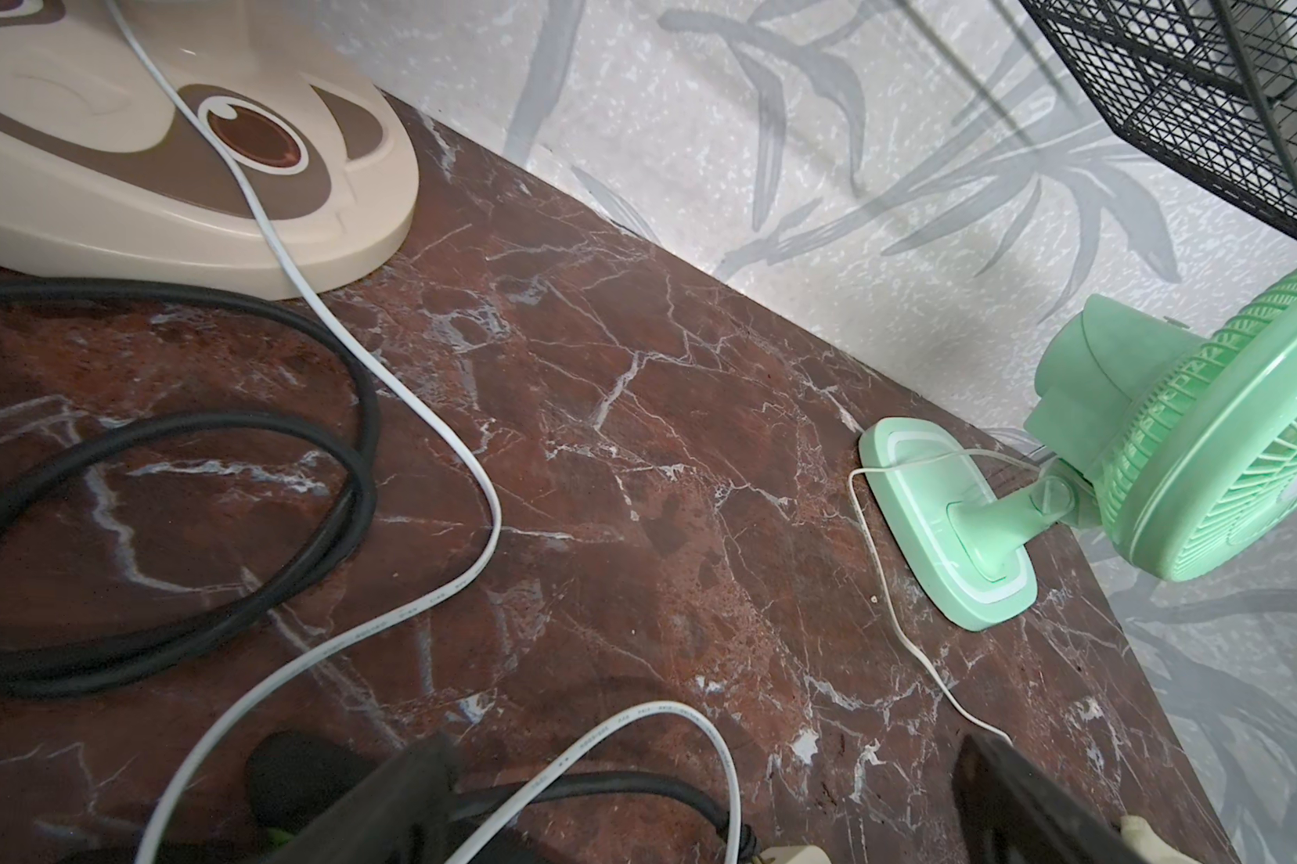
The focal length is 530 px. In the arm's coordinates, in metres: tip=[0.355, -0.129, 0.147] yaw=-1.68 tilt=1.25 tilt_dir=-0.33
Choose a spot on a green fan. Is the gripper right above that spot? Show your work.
Green fan: at (1256, 408)
Where the gripper would land: (494, 850)
Offset right in the image ≈ 0.276 m
Offset up in the image ≈ 0.171 m
Image right, in the arm's axes = (cos(yaw), sin(yaw)) = (cos(-1.68), sin(-1.68)) = (-0.109, -0.994)
Image up, in the arm's axes = (-sin(yaw), cos(yaw)) = (0.994, -0.109)
Move = offset right × image right + offset up × image up = 0.276 × (-0.109, -0.994) + 0.171 × (0.994, -0.109) = (0.140, -0.293) m
Goal = tip + move = (0.355, -0.129) + (0.140, -0.293) = (0.495, -0.422) m
Distance to move = √(0.140² + (-0.293)²) = 0.325 m
Lined up (within 0.02 m)? 0.325 ≥ 0.02, so no
